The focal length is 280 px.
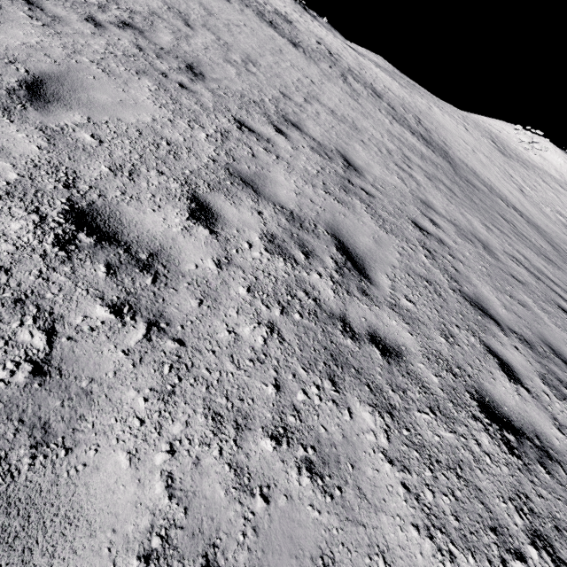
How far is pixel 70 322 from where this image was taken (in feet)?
5.54

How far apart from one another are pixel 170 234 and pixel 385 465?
98.8 inches

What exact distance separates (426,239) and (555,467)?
12.9 feet

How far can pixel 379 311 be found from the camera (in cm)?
320

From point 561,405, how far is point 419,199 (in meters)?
5.59

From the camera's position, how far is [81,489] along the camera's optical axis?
123cm

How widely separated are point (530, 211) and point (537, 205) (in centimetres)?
504

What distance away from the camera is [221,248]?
277 centimetres

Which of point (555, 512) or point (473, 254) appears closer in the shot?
point (555, 512)

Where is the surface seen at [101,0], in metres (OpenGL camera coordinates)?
(-4.31, 6.70, -6.71)

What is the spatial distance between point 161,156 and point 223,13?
12.9m

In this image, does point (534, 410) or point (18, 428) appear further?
point (534, 410)

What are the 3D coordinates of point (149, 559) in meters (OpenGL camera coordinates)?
(-0.56, -1.15, -1.18)

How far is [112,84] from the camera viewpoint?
412cm

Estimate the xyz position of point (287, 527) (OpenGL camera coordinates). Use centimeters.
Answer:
(2, -126, -146)

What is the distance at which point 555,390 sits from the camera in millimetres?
3740

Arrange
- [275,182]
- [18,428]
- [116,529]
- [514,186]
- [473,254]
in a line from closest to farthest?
[116,529], [18,428], [275,182], [473,254], [514,186]

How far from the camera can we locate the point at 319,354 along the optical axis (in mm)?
2371

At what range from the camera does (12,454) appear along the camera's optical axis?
1218 millimetres

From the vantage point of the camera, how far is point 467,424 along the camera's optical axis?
2566mm

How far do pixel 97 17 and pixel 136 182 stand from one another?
5.89 metres

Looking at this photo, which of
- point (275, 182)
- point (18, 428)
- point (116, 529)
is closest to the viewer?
point (116, 529)

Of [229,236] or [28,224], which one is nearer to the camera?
[28,224]
